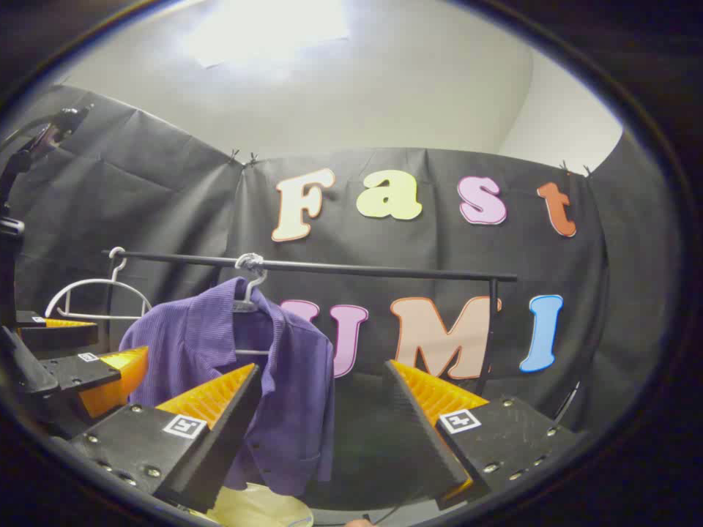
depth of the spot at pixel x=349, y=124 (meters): 1.04
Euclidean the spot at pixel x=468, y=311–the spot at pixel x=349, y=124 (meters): 1.13
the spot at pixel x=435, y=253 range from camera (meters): 0.73
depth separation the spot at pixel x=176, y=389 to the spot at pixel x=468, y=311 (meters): 0.42
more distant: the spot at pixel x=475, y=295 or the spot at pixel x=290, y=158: spot at pixel x=290, y=158
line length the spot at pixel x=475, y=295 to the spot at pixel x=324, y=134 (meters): 1.11
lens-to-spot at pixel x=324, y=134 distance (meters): 1.07
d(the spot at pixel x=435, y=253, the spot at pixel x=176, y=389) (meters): 0.77
